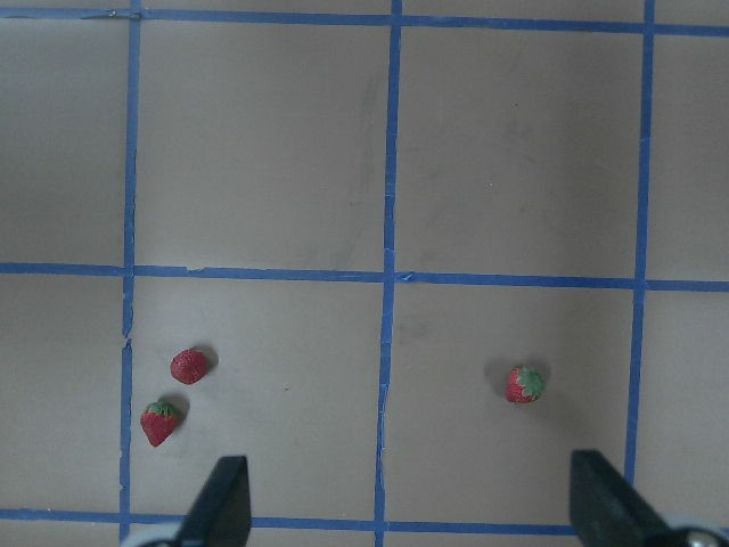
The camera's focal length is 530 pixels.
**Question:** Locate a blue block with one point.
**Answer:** I don't see a blue block.

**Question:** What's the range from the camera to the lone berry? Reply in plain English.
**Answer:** Roughly 47.6 cm from the viewpoint.

